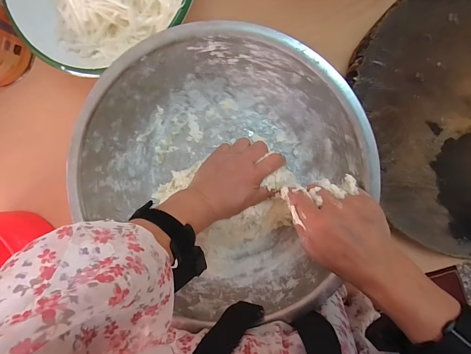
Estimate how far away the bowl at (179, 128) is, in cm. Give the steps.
Endpoints: (66, 175), (380, 175)
Physical span ≈ 40.1 cm
Apparent span = 380 - 66 = 314 px
Focal length ≈ 280 px
Depth = focal length · physical span / apparent span = 280 · 40.1 / 314 = 35.8 cm
